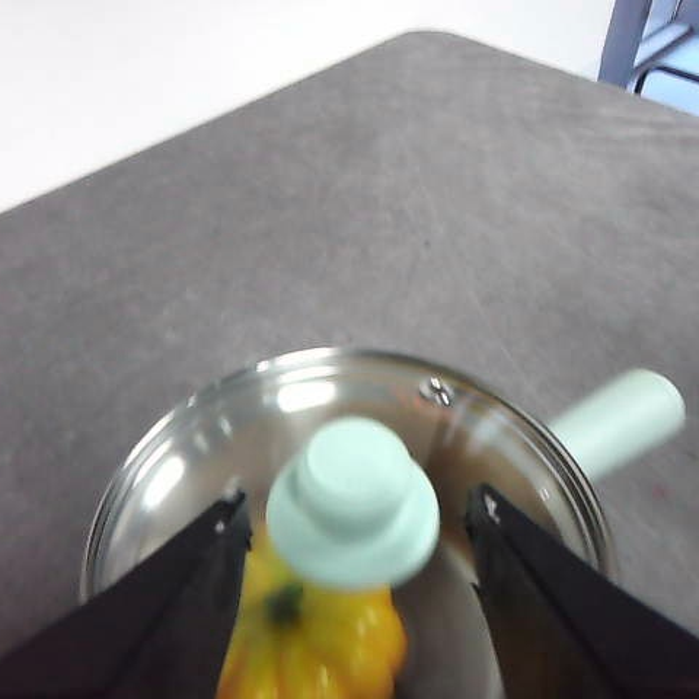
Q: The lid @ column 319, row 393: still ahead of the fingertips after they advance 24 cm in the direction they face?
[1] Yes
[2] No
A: 2
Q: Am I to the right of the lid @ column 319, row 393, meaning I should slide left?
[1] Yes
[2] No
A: 1
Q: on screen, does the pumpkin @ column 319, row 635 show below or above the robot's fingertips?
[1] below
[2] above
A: 1
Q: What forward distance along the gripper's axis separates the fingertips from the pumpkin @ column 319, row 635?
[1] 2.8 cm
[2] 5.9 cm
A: 2
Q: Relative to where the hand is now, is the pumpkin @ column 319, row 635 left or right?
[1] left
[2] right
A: 1
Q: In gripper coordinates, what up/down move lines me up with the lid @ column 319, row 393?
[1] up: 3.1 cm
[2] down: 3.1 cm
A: 2
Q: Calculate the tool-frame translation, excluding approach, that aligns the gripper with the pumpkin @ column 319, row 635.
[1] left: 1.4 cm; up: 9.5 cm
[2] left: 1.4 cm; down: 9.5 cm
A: 2
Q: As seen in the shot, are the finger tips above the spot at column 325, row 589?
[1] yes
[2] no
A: 1
